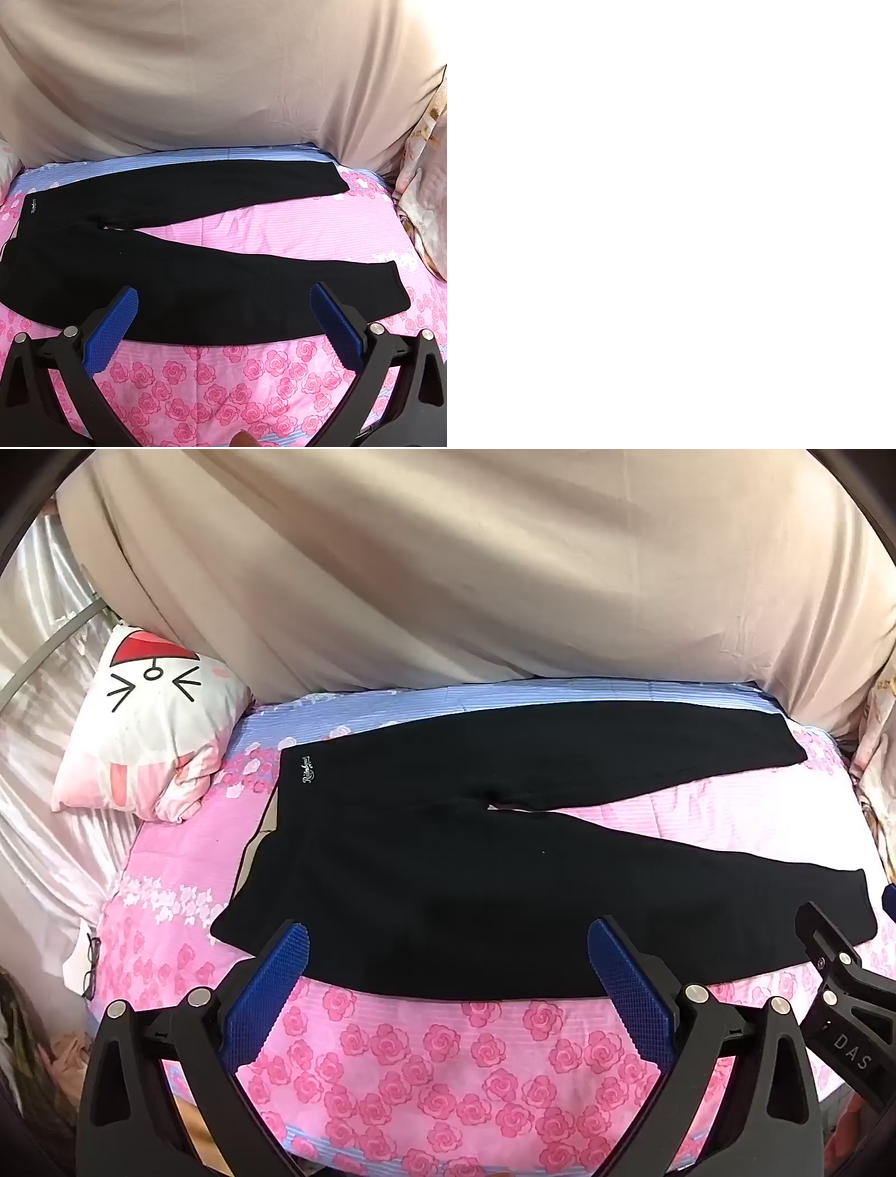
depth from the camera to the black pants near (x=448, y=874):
36.2 cm.
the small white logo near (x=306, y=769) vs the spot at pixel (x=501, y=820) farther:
The small white logo near (x=306, y=769).
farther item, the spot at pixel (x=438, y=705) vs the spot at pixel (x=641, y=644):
The spot at pixel (x=438, y=705).
